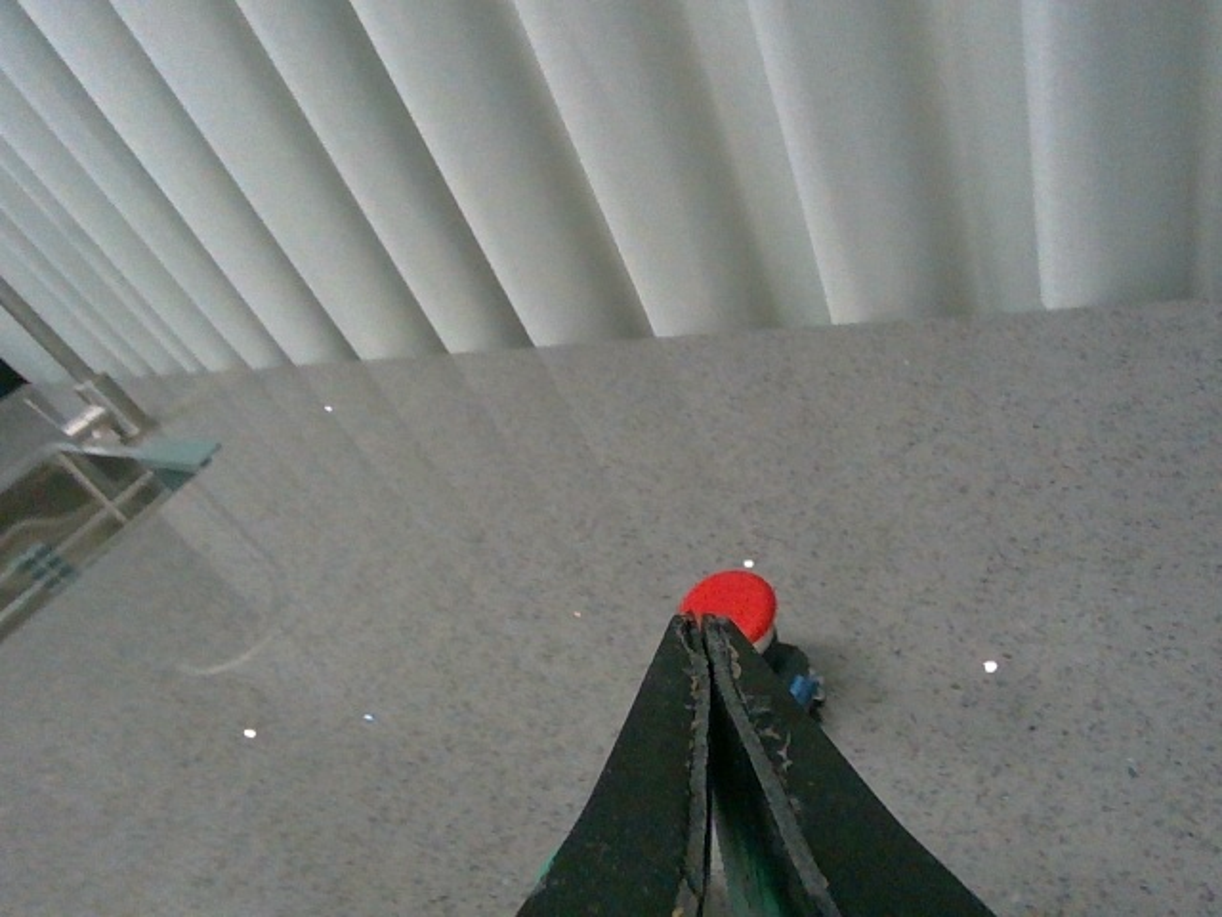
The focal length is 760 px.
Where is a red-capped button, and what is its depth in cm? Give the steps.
Pixel: (739, 597)
Edge pixels: (697, 584), (775, 617)
Size in pixels = √((775 − 697)² + (617 − 584)²) = 85 px
Real size ≈ 3.2 cm
Distance from the camera = focal length × real size / size in pixels = 760 × 3.2 / 85 = 28.6 cm
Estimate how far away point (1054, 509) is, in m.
0.346
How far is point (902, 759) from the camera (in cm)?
28.9
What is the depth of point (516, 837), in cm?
32.3
